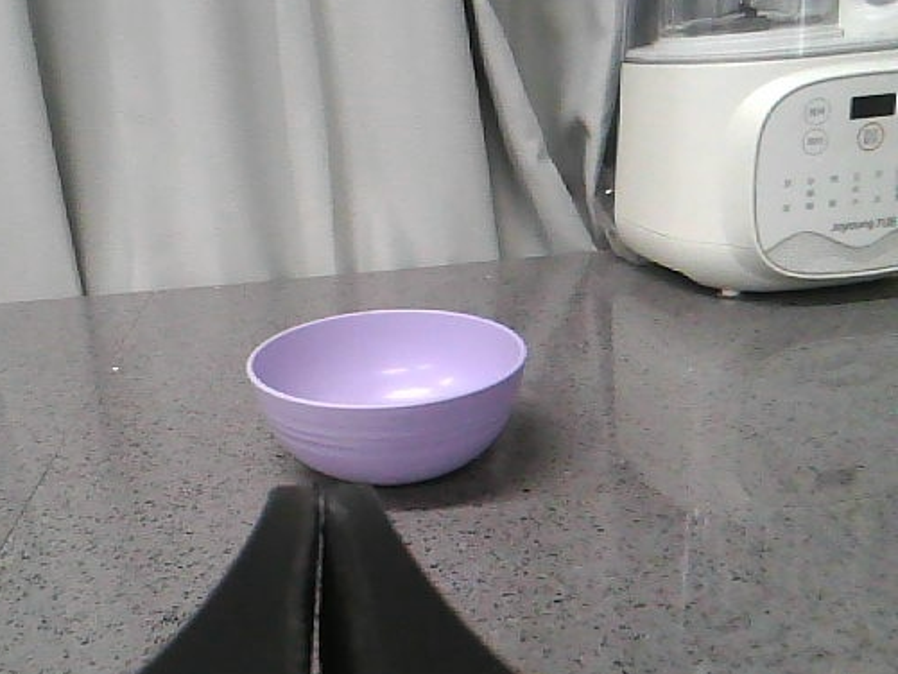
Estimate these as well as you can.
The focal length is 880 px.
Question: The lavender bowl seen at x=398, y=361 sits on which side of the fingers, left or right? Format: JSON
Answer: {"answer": "right"}

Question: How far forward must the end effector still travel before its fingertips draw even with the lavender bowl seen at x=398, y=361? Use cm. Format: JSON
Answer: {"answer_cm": 35}

